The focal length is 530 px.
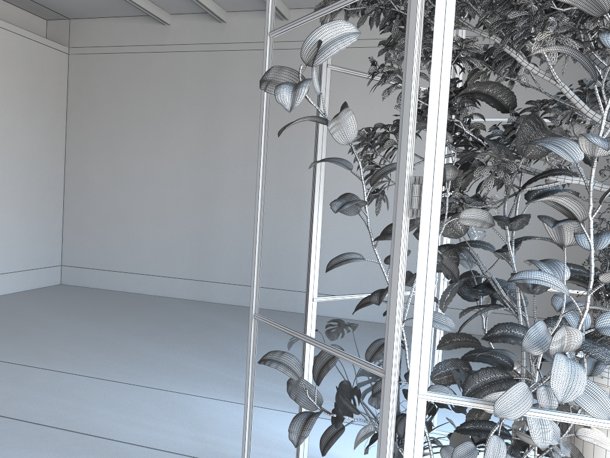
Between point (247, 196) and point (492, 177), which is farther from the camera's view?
point (247, 196)

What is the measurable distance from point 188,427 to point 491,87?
2.95 metres

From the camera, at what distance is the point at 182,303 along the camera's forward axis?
310 inches

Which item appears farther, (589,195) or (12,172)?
(12,172)

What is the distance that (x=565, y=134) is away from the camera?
283 centimetres

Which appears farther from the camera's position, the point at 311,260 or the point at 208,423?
the point at 208,423

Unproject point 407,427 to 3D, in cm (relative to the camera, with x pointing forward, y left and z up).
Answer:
(141, -27, -53)

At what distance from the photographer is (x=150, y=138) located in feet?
27.0

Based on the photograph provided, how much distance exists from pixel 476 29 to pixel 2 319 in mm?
6359

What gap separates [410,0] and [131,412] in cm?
352

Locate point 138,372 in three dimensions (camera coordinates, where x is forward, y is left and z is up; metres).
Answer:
(4.75, 1.50, -1.29)

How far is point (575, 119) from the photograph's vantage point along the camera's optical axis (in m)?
2.74

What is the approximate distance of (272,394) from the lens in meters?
4.42

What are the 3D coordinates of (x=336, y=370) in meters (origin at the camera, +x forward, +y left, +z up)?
(5.14, -0.30, -1.37)

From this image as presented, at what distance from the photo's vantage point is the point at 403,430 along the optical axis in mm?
1750

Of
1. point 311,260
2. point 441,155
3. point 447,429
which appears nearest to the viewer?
point 441,155

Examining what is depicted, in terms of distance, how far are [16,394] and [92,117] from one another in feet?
18.0

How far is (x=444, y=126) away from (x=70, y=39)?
879cm

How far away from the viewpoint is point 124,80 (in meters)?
8.32

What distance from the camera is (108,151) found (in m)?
8.45

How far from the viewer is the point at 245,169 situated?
7.80m

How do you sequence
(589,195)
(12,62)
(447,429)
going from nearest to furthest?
1. (589,195)
2. (447,429)
3. (12,62)

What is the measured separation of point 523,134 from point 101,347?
15.6ft
